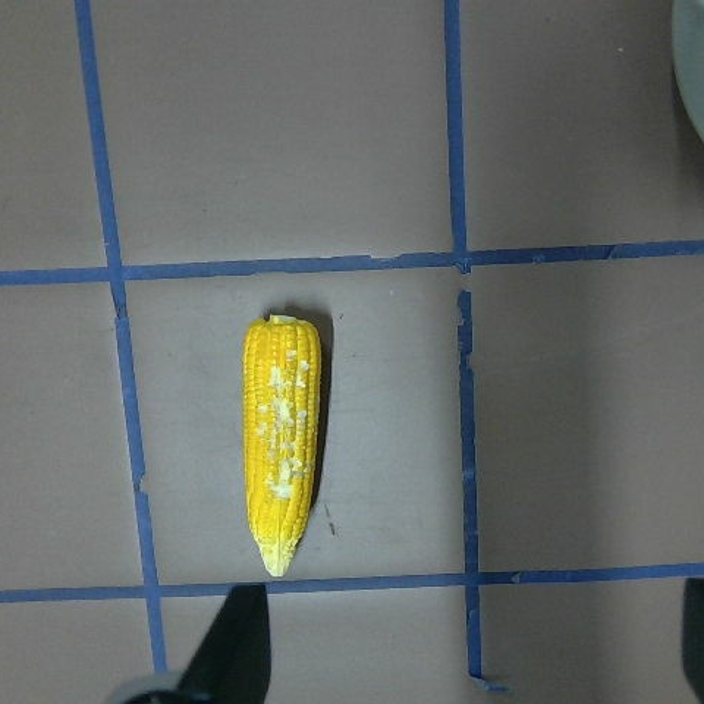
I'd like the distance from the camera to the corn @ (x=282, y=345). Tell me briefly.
About 17.2 inches.
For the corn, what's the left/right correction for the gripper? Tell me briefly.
4.0 inches left.
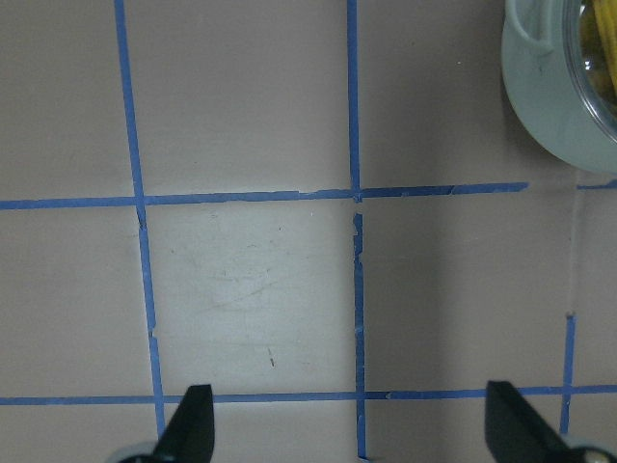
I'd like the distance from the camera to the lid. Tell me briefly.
About 15.4 inches.
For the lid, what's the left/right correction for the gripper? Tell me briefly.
9.1 inches right.
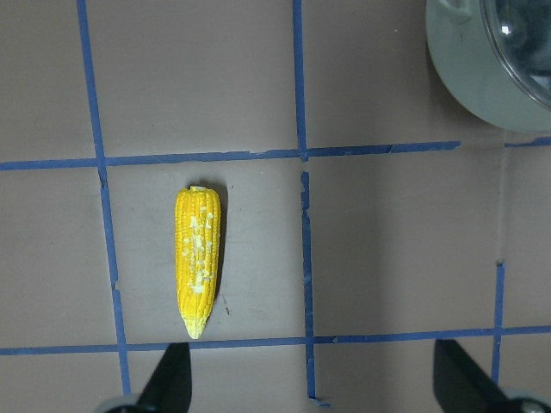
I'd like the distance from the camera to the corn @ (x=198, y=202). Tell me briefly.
About 17.3 inches.
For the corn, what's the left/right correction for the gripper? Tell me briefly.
4.0 inches left.
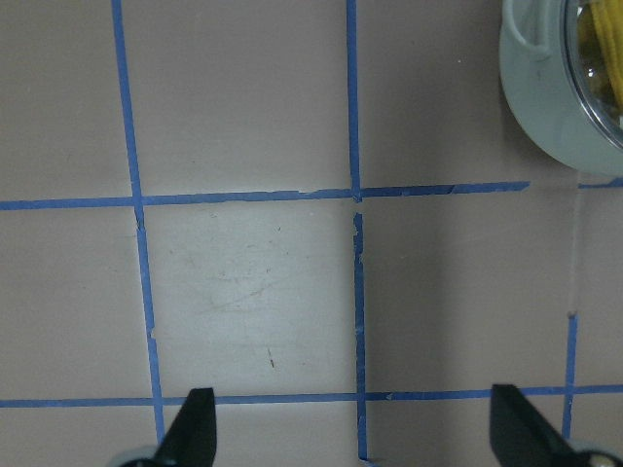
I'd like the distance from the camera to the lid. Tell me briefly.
About 15.4 inches.
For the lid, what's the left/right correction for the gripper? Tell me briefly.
9.0 inches right.
